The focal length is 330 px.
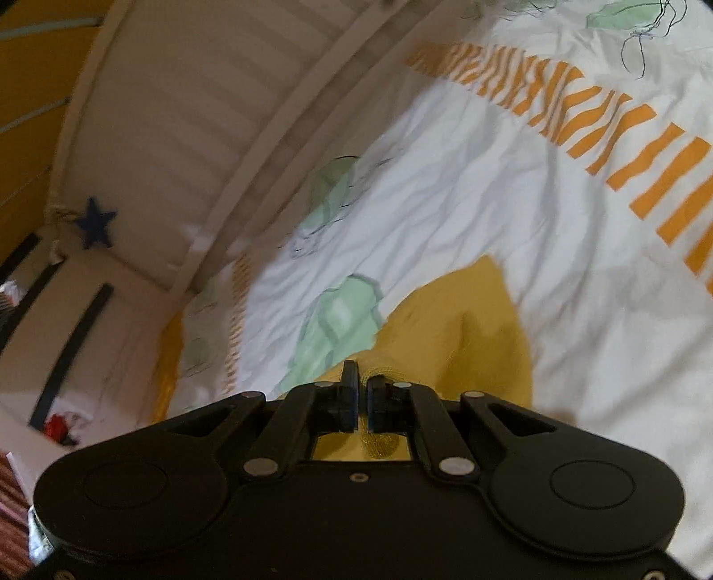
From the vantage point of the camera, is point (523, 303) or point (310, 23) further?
point (310, 23)

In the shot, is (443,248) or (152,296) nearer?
(443,248)

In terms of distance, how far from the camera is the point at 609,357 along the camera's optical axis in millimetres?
145

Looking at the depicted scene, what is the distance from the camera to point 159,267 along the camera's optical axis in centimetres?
121.7

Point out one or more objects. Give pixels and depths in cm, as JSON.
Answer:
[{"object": "blue star", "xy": [95, 228], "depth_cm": 102.3}, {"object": "rail", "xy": [261, 141], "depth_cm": 92.0}]

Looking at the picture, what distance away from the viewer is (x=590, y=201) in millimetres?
191

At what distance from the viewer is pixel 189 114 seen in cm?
85.9

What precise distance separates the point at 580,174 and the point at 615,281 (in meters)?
0.099

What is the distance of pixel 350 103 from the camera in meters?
0.847

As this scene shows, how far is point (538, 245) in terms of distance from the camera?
0.735 ft

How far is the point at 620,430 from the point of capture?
121mm

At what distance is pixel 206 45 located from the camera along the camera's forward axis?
721 millimetres

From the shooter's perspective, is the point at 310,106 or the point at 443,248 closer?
the point at 443,248

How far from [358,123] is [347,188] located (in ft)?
0.854

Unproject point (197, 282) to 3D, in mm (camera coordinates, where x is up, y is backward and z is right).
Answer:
(46, -1250, -671)

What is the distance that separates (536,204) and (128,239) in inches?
55.78

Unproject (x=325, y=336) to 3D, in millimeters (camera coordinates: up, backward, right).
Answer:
(-56, -430, -45)

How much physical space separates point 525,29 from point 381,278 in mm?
416
